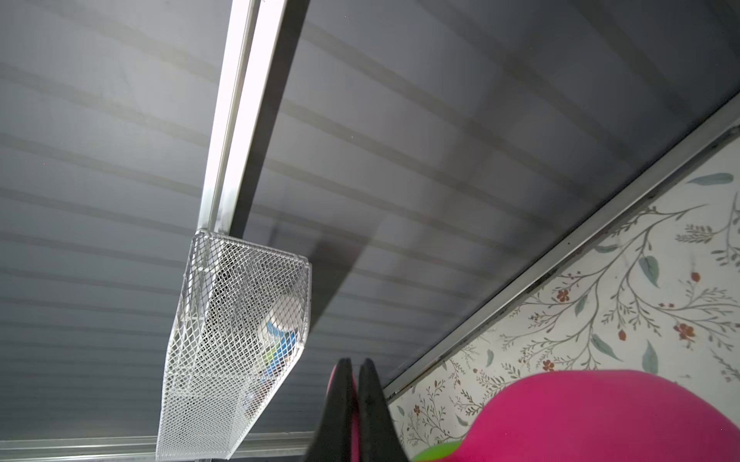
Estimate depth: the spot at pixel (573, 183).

33.0cm

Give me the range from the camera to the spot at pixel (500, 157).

29.0cm

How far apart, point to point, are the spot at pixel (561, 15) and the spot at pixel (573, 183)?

19.5cm

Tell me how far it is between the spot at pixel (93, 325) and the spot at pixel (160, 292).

12.7cm

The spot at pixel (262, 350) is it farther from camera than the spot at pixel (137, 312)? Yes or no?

No

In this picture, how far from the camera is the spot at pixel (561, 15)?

21.2cm

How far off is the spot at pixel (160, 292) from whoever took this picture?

35.2cm

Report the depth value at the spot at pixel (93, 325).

37.4cm

